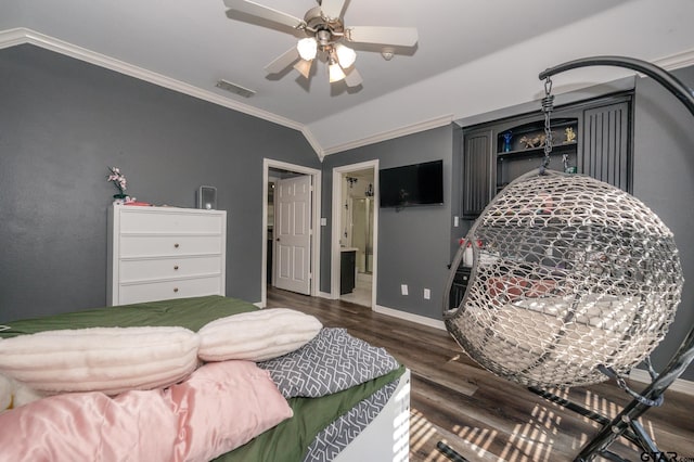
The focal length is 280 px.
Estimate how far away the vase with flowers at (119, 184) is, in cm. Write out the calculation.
Edges: (110, 166), (126, 203)
True size ≈ 39.9 cm
Size in the image = √((126 - 110)² + (203 - 166)²) = 40 px
Distance = focal length × true size / size in the image = 280 × 39.9 / 40 = 279.3 cm
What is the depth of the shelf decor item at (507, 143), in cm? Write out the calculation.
Edges: (507, 131), (507, 152)
True size ≈ 23.5 cm
Size in the image = 152 - 131 = 21 px
Distance = focal length × true size / size in the image = 280 × 23.5 / 21 = 313.3 cm
